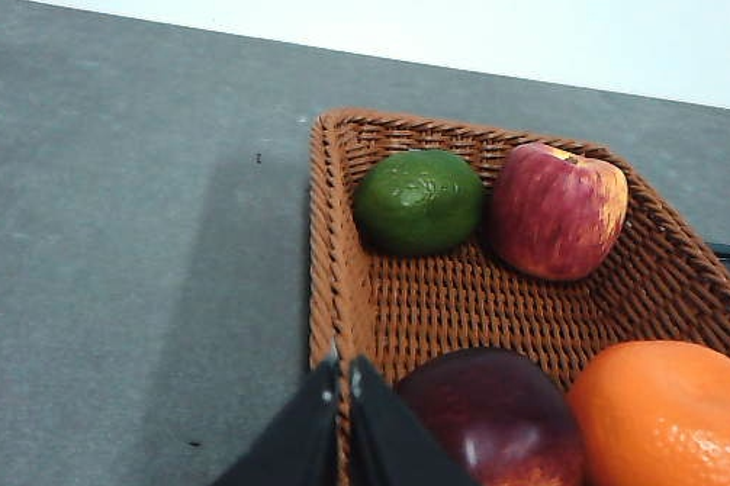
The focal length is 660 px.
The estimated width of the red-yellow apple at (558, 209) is 6.7 cm.
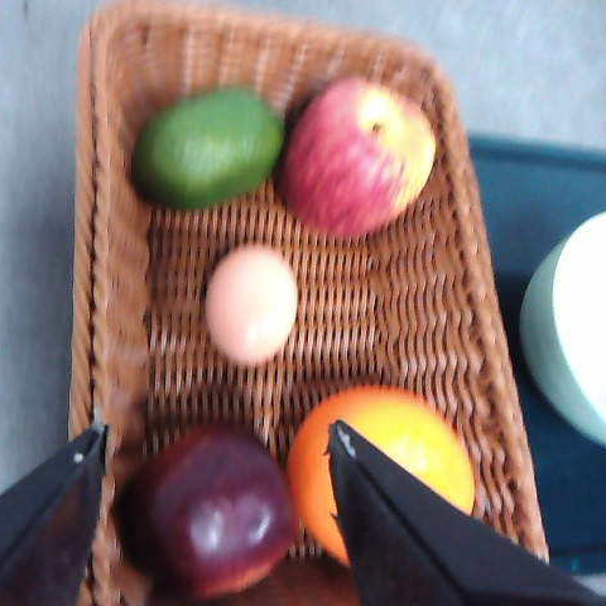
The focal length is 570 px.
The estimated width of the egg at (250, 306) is 4.2 cm.
